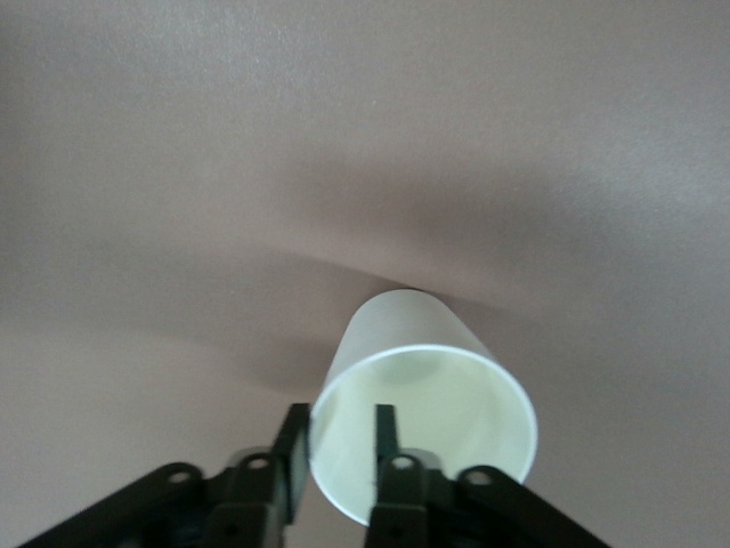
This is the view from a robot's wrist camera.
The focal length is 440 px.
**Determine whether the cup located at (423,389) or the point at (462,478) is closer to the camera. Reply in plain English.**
It looks like the point at (462,478) is nearer.

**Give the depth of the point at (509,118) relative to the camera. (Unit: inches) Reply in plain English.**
7.5 inches or so.

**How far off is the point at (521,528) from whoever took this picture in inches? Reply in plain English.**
3.6 inches.

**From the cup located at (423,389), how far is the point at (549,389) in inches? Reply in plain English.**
It's about 2.8 inches.

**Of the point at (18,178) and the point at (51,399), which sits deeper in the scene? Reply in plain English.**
Farther: the point at (51,399)

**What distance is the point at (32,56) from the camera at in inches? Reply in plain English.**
Somewhere near 7.3 inches.

